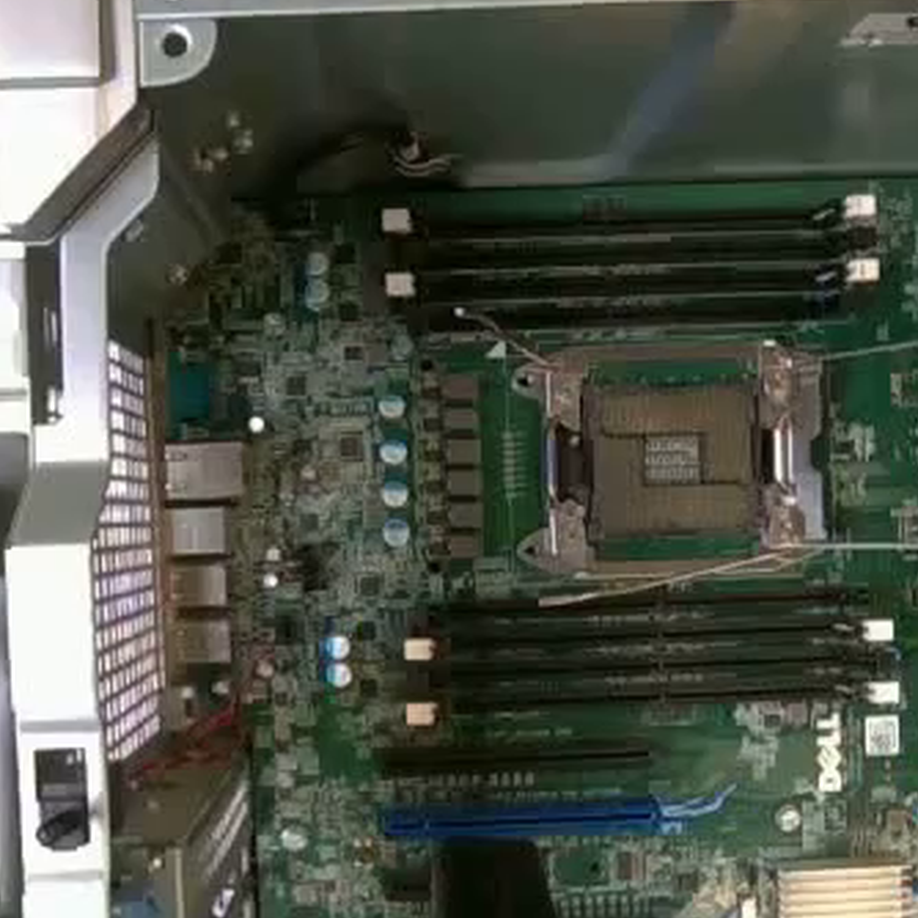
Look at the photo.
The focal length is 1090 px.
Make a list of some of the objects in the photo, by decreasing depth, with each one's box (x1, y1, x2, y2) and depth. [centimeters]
1. black RAM slot: [377, 739, 651, 778]; 35.6 cm
2. black RAM slot: [451, 665, 866, 717]; 35.6 cm
3. black RAM slot: [437, 635, 877, 684]; 35.5 cm
4. black RAM slot: [418, 275, 844, 330]; 35.4 cm
5. black RAM slot: [396, 228, 874, 275]; 35.3 cm
6. black RAM slot: [440, 588, 869, 649]; 35.2 cm
7. blue expansion slot: [379, 789, 731, 841]; 35.2 cm
8. black RAM slot: [415, 253, 841, 302]; 35.2 cm
9. black RAM slot: [415, 201, 877, 250]; 34.9 cm

